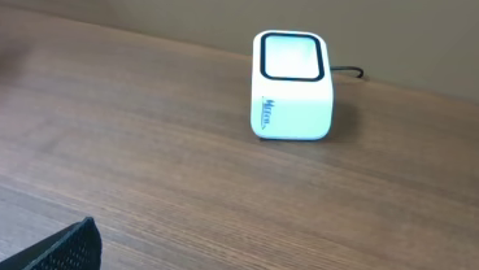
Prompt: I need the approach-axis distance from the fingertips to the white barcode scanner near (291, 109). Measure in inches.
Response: 13.1 inches

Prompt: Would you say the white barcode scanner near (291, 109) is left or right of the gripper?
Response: left

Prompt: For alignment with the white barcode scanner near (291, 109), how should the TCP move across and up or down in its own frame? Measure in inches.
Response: left by 0.6 inches, down by 5.4 inches

